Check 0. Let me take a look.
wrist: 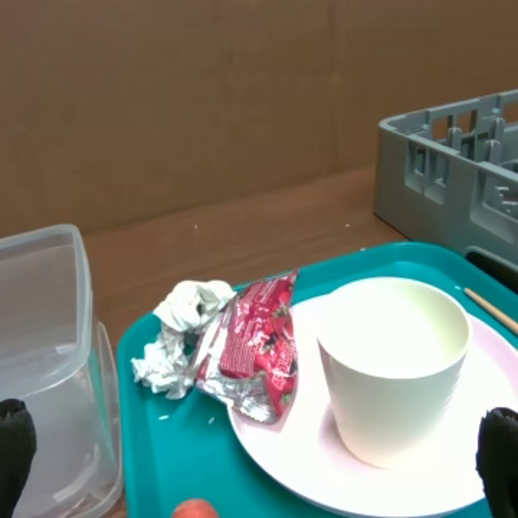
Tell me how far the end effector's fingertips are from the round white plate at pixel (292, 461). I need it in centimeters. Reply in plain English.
The gap is 19.0 cm.
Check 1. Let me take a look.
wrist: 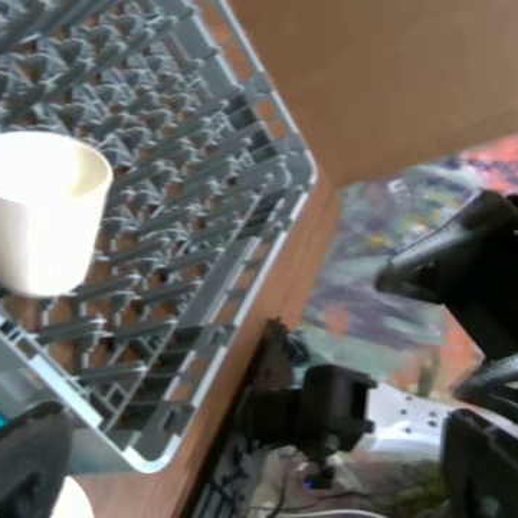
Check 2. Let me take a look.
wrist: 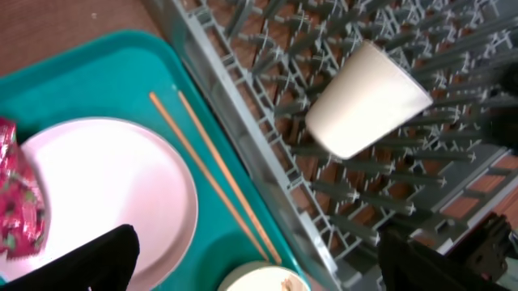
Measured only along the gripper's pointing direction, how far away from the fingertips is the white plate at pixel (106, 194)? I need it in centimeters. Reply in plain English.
The white plate at pixel (106, 194) is 15.1 cm ahead.
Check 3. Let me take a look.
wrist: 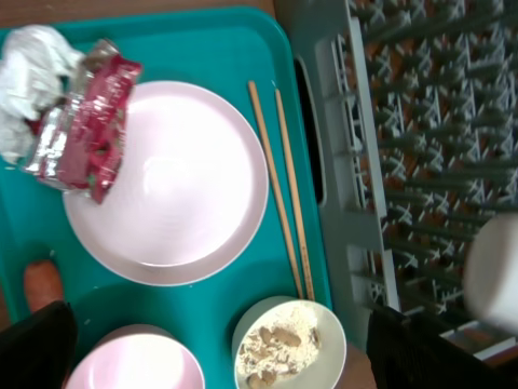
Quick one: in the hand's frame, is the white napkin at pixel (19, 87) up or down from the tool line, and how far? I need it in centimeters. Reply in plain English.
Go 3.2 cm up.
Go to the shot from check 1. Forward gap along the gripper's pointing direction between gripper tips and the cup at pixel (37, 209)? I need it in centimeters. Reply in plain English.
17.3 cm from the fingertips.
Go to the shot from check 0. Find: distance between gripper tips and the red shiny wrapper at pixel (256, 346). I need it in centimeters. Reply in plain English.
The gap is 21.1 cm.
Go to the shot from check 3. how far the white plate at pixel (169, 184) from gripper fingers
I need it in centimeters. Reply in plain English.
Looks like 25.0 cm.
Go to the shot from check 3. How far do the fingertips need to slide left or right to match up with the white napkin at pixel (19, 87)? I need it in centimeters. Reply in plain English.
Something like 14.8 cm left.
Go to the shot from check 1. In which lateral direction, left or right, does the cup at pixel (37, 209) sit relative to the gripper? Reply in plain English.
The cup at pixel (37, 209)? left.
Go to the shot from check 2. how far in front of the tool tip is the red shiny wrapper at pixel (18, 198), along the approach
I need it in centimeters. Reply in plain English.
It's 11.1 cm.
